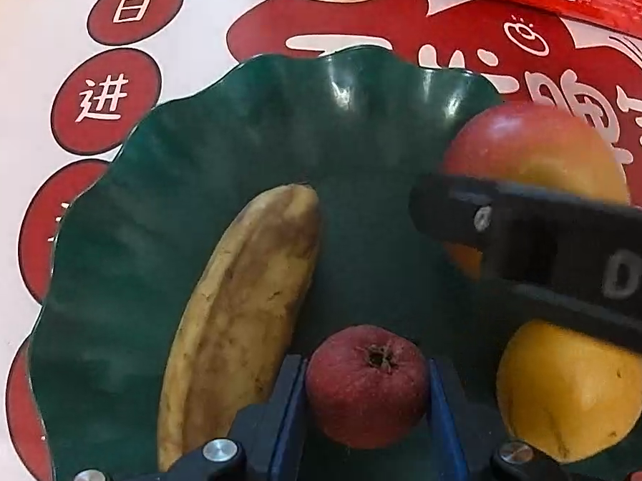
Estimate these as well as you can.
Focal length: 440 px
After spinning the image half a turn, is the yellow fruit at <571, 391> on the left-hand side?
yes

Which way should a wrist camera swing, left or right, to re-center its view from the small red fruit at <364, 375> to the yellow fruit at <571, 391>?
right

